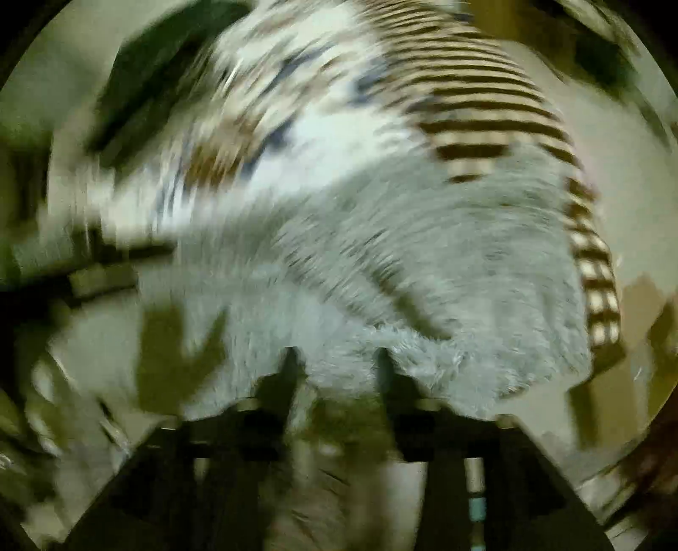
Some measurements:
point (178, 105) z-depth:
38.1 cm.
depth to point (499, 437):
5.8 cm.
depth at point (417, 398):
8.0 cm.
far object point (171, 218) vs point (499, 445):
Point (171, 218).
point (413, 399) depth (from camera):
7.9 cm.
